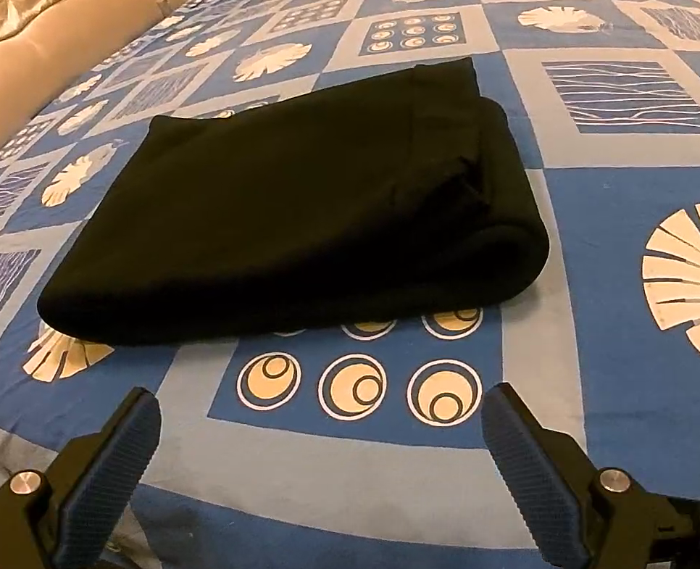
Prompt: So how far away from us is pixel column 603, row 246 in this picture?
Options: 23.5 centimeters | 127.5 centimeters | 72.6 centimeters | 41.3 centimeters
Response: 23.5 centimeters

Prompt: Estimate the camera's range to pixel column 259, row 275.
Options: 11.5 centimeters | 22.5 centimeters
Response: 22.5 centimeters

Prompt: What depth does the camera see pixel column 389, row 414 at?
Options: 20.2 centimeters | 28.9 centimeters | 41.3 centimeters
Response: 20.2 centimeters

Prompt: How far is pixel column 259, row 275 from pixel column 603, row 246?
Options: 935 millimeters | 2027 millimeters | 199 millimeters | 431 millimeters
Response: 199 millimeters

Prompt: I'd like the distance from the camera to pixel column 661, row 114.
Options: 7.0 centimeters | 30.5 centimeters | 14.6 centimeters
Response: 30.5 centimeters

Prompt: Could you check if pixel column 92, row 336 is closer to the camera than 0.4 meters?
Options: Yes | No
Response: Yes

